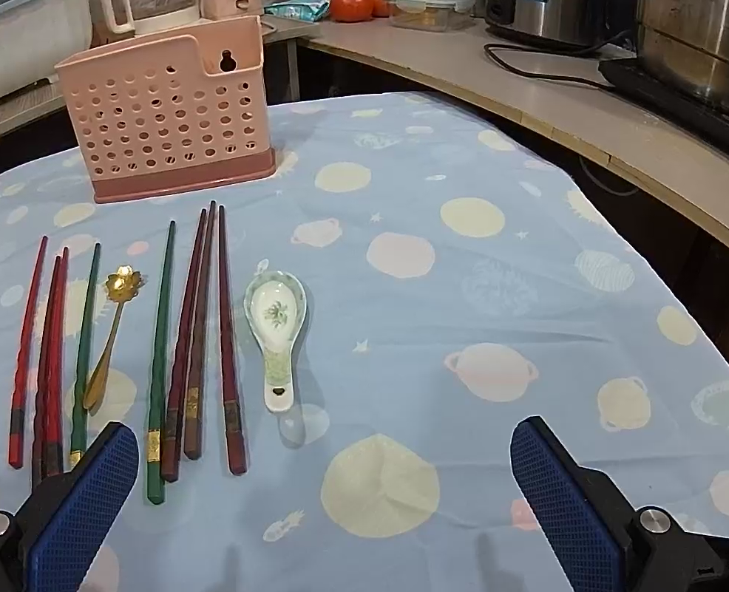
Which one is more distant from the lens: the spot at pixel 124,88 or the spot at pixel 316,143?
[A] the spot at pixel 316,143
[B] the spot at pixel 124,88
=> A
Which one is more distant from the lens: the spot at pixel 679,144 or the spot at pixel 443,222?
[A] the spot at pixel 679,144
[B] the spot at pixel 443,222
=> A
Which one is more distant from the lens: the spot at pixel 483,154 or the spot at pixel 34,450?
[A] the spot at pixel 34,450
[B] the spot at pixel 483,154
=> B
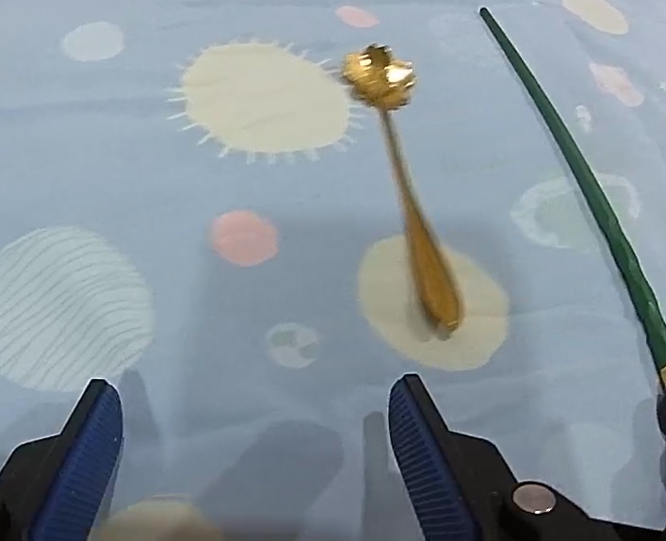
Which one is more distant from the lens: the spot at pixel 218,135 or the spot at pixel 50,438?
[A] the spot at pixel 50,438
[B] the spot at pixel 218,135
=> B
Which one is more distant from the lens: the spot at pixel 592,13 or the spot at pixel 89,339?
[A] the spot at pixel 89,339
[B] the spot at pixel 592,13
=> B
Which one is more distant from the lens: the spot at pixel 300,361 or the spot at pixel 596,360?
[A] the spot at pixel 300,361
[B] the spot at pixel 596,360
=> B
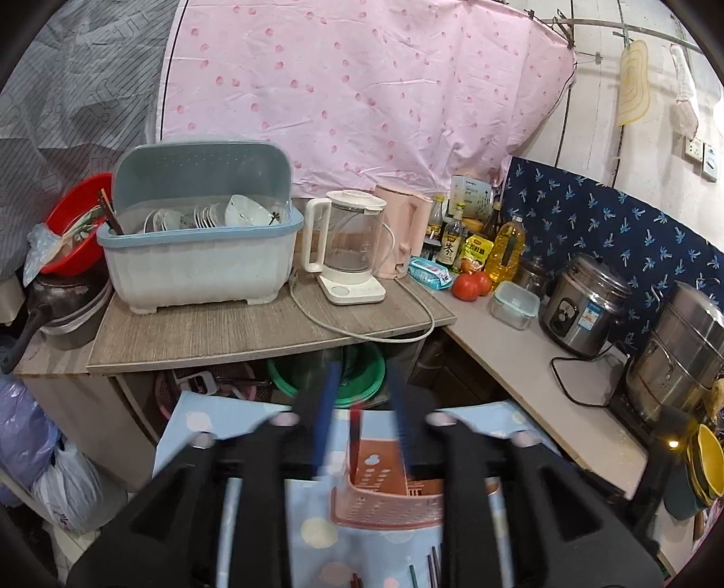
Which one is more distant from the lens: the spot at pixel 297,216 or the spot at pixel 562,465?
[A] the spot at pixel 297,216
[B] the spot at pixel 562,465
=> A
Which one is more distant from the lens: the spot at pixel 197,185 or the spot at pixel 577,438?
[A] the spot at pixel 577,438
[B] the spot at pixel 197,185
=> B
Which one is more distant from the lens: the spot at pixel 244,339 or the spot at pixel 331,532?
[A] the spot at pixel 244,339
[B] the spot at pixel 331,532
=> A
